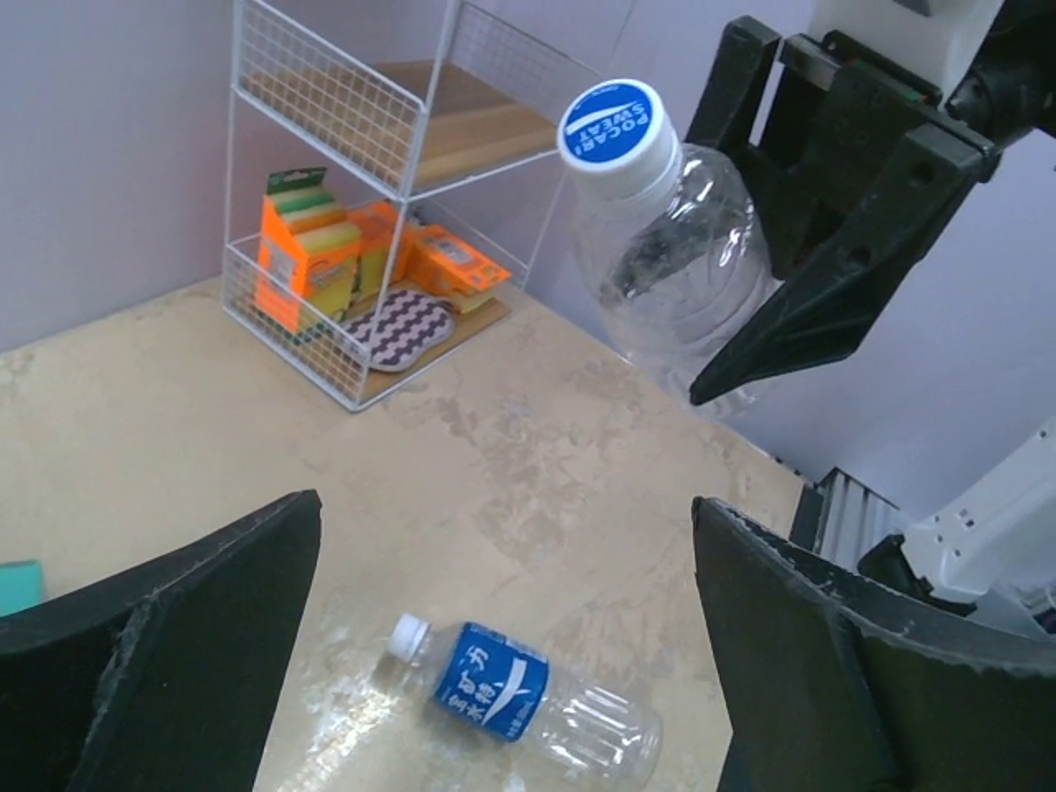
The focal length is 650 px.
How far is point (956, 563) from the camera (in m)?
0.525
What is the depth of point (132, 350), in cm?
61.1
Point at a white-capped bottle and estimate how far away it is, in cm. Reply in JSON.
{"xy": [479, 675], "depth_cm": 44.9}
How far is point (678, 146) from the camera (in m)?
0.177
